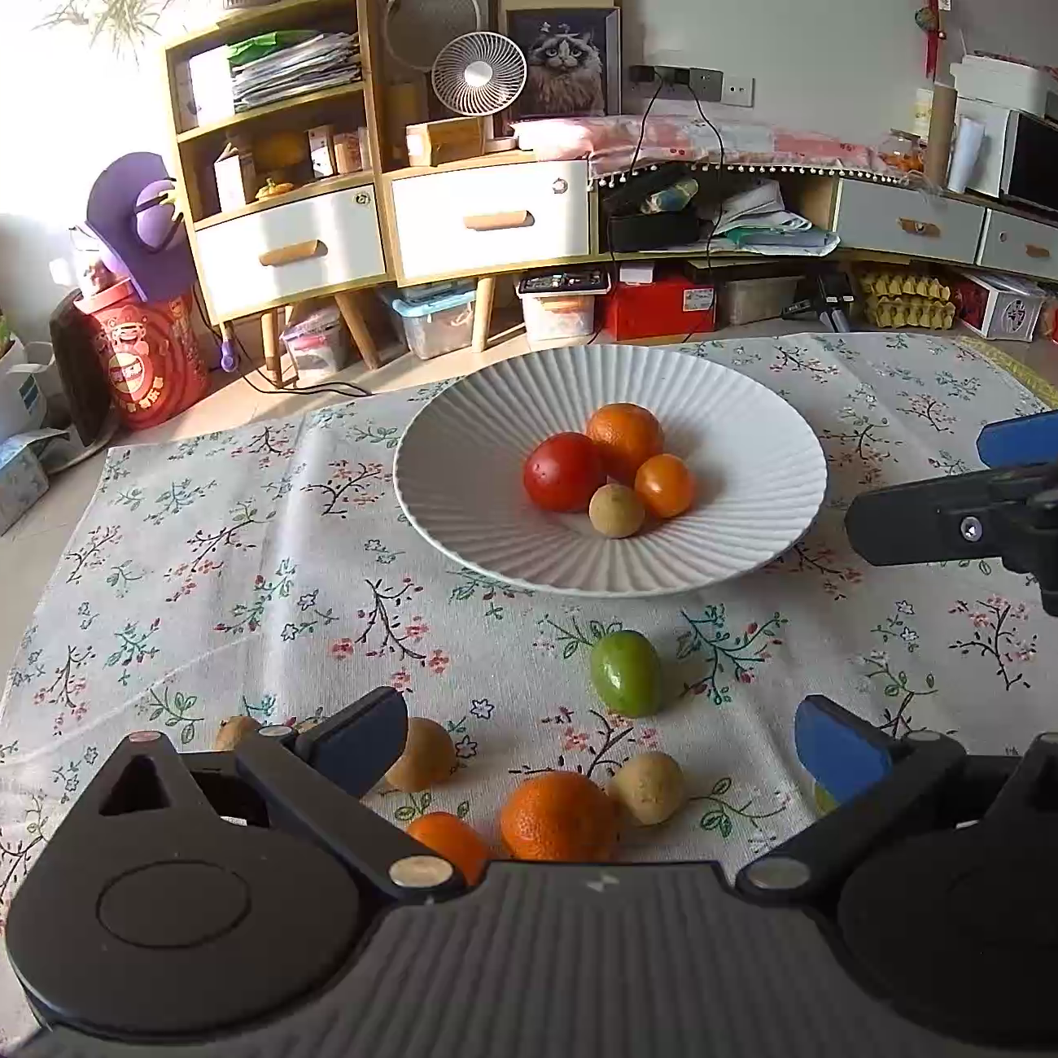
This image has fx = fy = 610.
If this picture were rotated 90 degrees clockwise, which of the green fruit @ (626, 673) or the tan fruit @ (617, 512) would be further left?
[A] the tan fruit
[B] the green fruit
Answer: [B]
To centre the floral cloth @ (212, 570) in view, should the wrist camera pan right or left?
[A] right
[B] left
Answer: [B]
